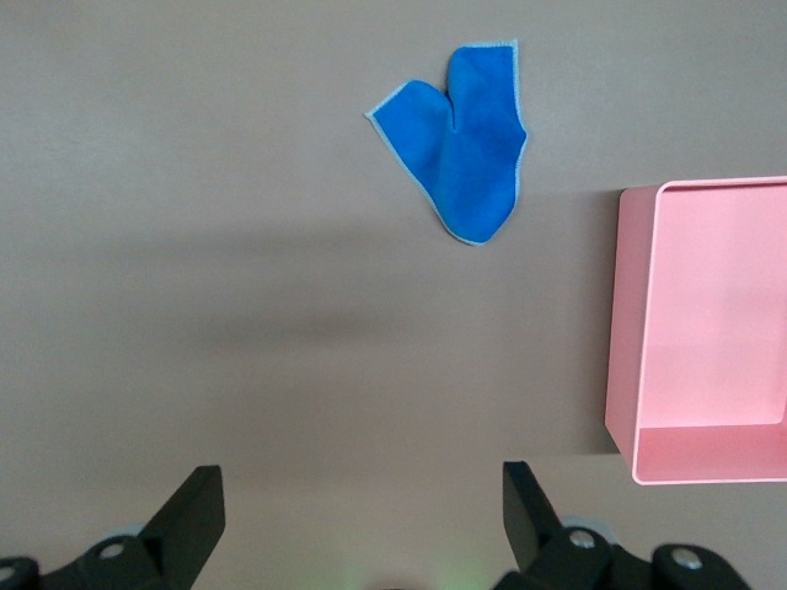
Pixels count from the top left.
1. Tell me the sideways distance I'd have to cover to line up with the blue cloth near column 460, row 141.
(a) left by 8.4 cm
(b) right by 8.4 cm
b
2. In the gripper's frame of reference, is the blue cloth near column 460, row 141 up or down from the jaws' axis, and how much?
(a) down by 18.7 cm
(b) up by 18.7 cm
b
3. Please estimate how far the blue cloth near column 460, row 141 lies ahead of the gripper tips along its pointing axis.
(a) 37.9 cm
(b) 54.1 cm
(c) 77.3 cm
a
